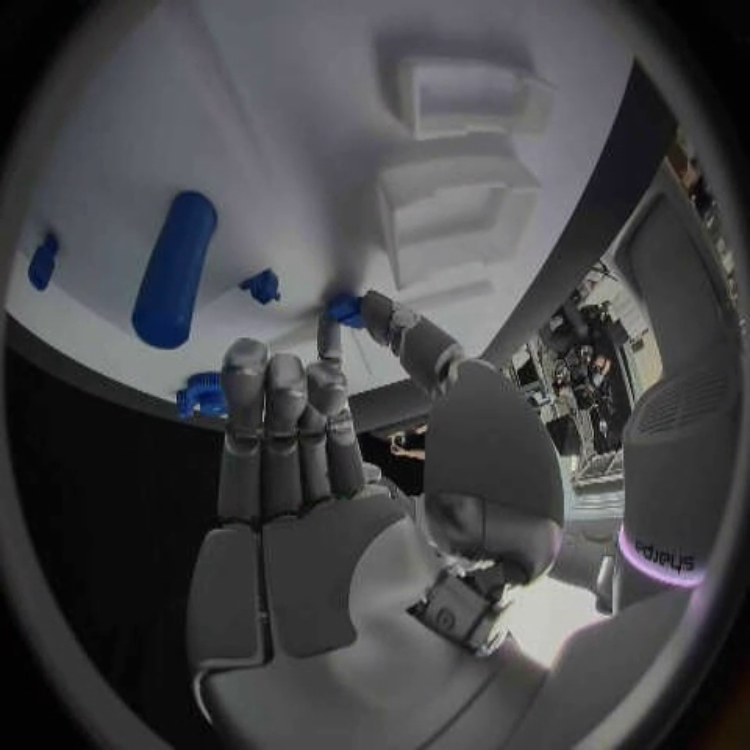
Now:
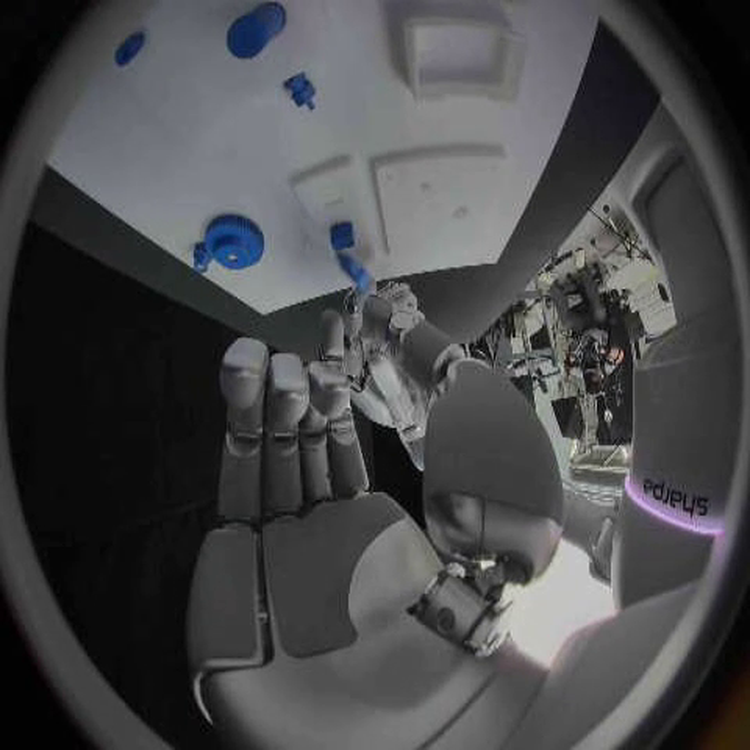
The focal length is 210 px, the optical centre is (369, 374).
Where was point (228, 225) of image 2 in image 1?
[208, 383]
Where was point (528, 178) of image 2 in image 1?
[515, 293]
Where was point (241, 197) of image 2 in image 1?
[216, 360]
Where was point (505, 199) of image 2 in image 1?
[491, 316]
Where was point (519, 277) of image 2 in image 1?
[504, 355]
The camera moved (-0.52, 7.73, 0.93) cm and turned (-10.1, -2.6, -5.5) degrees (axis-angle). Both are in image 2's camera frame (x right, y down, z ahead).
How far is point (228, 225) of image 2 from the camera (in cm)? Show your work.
In image 1: (208, 383)
Lens distortion: too large to triangulate
Estimated depth ≈ 15.1 cm
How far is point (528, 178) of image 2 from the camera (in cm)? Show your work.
In image 1: (515, 293)
Lens distortion: too large to triangulate
Estimated depth ≈ 13.2 cm
